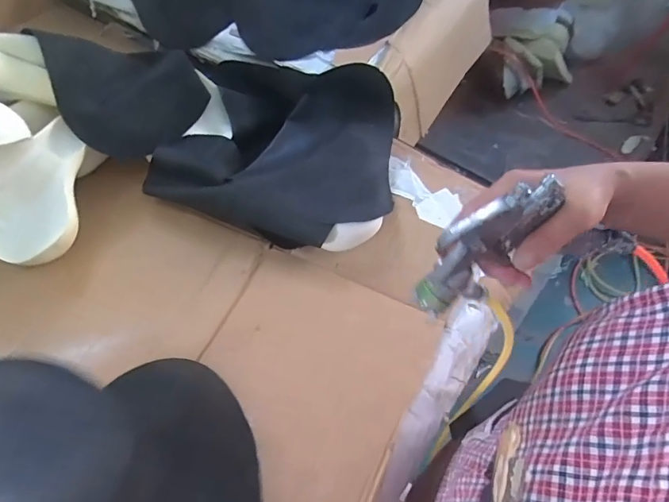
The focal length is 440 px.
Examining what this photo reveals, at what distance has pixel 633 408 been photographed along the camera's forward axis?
250 mm

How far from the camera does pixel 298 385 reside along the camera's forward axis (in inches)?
23.44

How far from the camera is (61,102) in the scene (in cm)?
65.6

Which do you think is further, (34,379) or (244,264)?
(244,264)

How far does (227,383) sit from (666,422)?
0.478 m

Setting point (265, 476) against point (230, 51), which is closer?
point (265, 476)

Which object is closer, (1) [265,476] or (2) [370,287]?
(1) [265,476]

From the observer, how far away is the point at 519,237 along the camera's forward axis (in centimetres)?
32.9

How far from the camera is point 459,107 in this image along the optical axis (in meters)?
1.691

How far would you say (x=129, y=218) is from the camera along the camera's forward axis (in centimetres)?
73.5

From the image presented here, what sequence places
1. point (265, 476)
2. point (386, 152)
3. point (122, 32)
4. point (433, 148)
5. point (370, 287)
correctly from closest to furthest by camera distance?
point (265, 476)
point (370, 287)
point (386, 152)
point (122, 32)
point (433, 148)

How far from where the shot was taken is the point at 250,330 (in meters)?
0.629

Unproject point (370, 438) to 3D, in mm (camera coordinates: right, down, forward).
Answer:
(46, 242, 575)

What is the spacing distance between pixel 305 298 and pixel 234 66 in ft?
1.434

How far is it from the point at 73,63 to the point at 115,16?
1.035 ft

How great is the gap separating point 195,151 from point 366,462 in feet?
1.729

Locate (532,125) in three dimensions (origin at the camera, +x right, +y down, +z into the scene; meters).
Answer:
(0.794, -0.502, 1.790)

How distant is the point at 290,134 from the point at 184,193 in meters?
0.206

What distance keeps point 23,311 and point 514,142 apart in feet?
5.483

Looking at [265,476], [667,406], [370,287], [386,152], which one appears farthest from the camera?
[386,152]

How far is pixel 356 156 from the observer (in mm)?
744

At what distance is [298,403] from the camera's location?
23.07 inches

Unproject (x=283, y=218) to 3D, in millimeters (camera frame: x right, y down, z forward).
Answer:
(-76, -48, 668)
